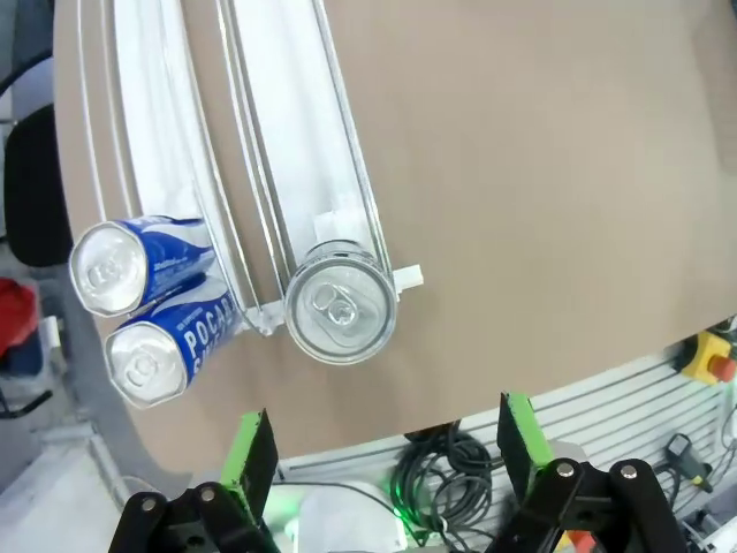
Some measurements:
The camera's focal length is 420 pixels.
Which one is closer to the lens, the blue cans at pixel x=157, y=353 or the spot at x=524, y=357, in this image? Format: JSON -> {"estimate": "blue cans at pixel x=157, y=353"}
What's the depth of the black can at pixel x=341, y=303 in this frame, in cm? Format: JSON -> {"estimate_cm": 19.9}
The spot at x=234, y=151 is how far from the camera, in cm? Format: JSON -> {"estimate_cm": 31.4}
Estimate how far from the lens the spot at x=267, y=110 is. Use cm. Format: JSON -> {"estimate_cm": 30.9}
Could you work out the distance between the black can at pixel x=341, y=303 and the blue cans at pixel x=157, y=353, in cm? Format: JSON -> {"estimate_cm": 10.4}
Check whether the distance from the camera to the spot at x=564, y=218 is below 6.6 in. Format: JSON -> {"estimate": false}
